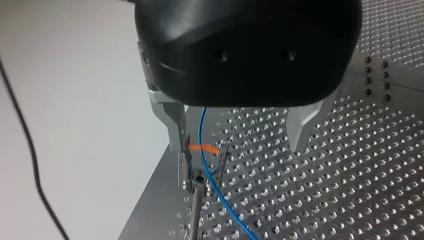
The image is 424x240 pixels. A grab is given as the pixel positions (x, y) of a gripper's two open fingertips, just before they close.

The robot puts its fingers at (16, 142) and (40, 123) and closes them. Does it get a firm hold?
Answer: Yes

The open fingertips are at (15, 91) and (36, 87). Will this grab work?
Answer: No

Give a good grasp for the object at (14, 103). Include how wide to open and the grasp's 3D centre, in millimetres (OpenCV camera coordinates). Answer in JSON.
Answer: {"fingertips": [[17, 133], [38, 125]], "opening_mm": 26, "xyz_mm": [-241, 0, 392]}

